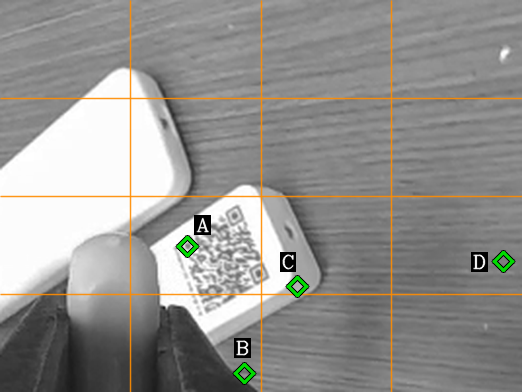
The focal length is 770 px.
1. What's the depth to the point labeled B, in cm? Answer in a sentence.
The distance from the camera to the point labeled B is 25.0 centimetres.
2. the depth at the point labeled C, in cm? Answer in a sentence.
The point labeled C is at a depth of 22.7 centimetres.
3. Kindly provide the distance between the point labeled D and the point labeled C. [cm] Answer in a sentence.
Between the point labeled D and the point labeled C, the distance is 5.5 centimetres.
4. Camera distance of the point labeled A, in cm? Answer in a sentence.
The distance from the camera to the point labeled A comes out to 24.2 centimetres.
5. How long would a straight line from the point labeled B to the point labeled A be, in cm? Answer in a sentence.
distance from the point labeled B to the point labeled A is roughly 4.6 centimetres
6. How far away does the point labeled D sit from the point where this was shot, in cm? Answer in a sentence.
Looking through the camera, the point labeled D is about 21.2 centimetres away.
